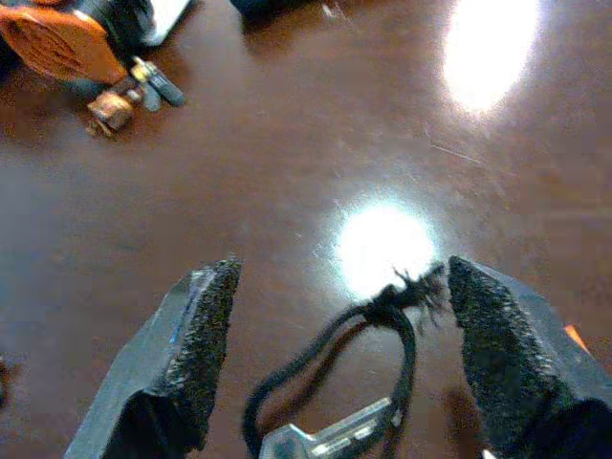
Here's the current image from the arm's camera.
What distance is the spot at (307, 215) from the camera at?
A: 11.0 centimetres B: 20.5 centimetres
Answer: B
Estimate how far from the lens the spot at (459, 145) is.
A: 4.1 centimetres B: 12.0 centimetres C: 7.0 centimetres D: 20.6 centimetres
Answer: D
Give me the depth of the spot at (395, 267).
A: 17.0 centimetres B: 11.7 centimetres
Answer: A
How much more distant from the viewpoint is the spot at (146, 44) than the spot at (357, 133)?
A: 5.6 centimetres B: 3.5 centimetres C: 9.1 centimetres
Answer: C
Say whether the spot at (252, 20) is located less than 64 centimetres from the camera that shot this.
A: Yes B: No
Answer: A
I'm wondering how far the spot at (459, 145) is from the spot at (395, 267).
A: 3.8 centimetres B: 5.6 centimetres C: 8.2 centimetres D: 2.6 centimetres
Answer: C
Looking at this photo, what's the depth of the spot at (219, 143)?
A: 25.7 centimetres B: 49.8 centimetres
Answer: A
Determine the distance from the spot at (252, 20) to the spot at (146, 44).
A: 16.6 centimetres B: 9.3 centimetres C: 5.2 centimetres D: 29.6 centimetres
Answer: B
